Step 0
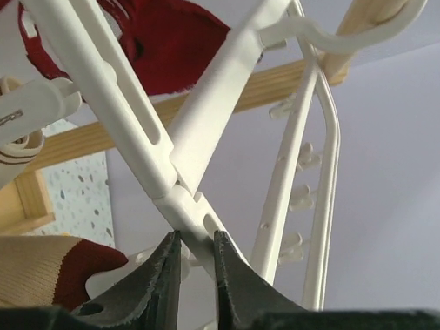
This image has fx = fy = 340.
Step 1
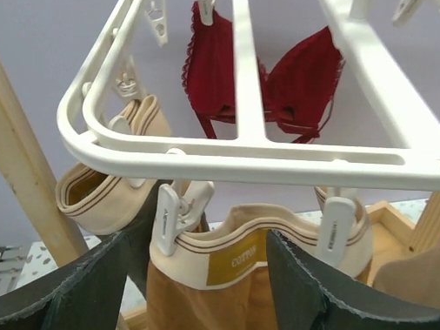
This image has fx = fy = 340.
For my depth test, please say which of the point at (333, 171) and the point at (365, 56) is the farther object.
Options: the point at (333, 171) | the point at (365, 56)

the point at (365, 56)

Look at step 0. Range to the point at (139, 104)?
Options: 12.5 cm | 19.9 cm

12.5 cm

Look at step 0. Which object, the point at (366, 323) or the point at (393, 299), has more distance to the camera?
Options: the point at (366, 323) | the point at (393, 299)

the point at (393, 299)

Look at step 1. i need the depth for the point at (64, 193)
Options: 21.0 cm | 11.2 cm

21.0 cm

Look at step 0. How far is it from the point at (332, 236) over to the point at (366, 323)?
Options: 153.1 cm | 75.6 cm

75.6 cm

